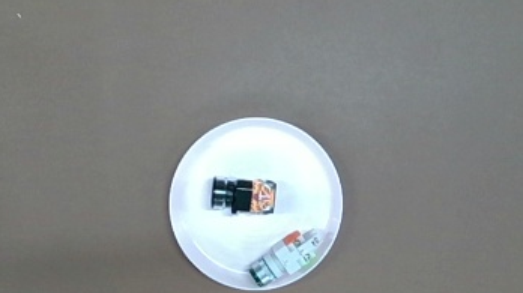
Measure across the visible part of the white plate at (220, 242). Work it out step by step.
Physical size ≈ 18.4 cm
Opposite edges: (170, 203), (341, 203)
Size in the image = 341 − 170 = 171 px
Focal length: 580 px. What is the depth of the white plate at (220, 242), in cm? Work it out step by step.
Distance from the camera = focal length × physical size / size in the image = 580 × 18.4 / 171 = 62.4 cm
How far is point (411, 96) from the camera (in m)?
0.623
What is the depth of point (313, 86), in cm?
62.3
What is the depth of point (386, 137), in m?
0.628
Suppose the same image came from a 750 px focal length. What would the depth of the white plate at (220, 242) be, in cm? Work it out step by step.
Distance from the camera = focal length × physical size / size in the image = 750 × 18.4 / 171 = 80.7 cm
